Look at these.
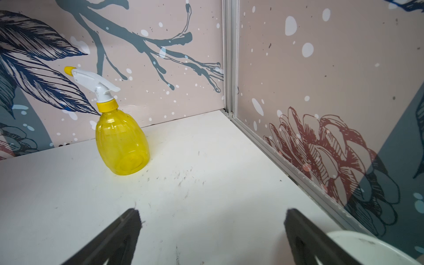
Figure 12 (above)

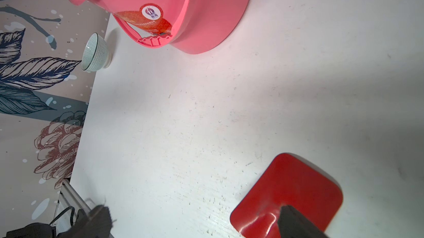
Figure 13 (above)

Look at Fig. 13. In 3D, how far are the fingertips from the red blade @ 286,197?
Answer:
roughly 11.3 cm
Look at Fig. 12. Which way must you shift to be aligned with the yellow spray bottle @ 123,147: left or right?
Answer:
left
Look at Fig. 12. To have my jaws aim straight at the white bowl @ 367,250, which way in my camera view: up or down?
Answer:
down
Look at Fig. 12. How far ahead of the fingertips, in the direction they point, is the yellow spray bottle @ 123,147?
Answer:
roughly 17.4 cm
